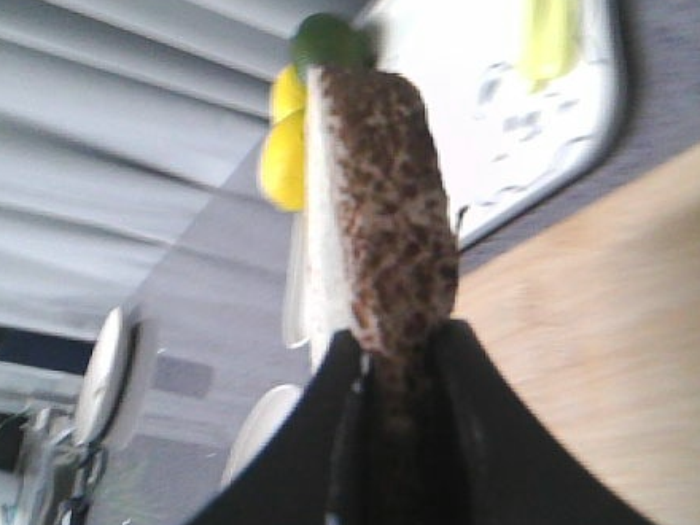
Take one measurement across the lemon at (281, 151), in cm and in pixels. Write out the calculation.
True span ≈ 7.2 cm
Edge pixels: (281, 120), (281, 209)
Span in the image = 209 - 120 = 89 px
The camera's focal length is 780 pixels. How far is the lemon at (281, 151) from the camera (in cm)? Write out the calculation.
Distance from the camera = focal length * true span / span in the image = 780 * 7.2 / 89 = 63.1 cm
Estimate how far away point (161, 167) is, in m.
1.023
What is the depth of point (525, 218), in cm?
38.3
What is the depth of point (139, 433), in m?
1.011
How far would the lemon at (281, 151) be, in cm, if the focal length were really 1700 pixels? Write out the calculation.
Distance from the camera = focal length * true span / span in the image = 1700 * 7.2 / 89 = 137.5 cm
